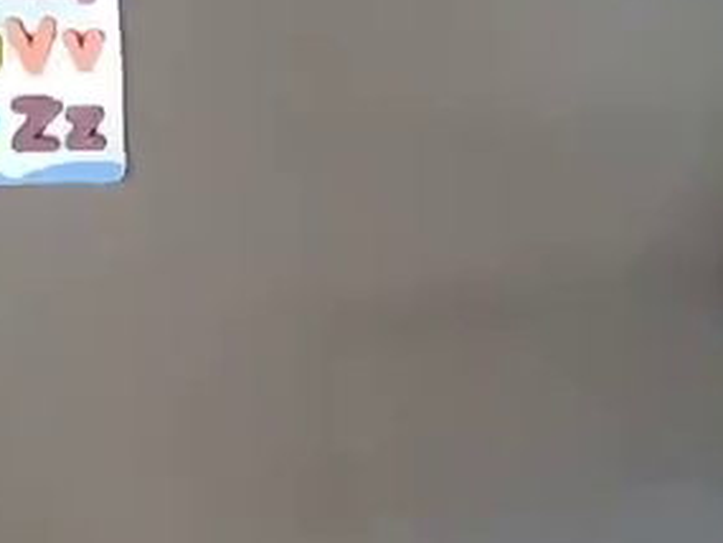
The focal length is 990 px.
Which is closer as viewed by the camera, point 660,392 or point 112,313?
point 112,313

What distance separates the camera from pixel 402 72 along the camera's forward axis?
1.937ft

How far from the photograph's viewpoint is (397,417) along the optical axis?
0.627 metres

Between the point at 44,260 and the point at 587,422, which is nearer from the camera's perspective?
the point at 44,260

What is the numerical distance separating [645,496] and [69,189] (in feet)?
1.359

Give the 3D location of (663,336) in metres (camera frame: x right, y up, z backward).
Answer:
(0.187, -0.041, -0.634)

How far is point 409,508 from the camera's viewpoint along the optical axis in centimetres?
63.9

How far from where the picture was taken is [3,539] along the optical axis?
618 millimetres

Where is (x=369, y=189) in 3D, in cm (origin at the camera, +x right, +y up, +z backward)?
(0.3, 5.0, -60.1)

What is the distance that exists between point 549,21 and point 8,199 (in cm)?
33.9

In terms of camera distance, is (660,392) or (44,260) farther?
(660,392)

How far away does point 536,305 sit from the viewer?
62.3 cm

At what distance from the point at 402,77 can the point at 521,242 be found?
0.124 metres

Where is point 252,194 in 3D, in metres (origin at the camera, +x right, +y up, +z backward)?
(-0.067, 0.047, -0.595)

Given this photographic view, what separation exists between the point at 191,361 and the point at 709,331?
1.063 ft

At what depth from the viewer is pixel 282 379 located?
0.616 metres

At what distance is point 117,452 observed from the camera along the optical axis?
0.615 meters

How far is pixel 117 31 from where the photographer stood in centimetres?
56.9

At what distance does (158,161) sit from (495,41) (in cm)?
21.2

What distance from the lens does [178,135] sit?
0.584 metres

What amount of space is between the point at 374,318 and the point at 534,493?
0.514 feet
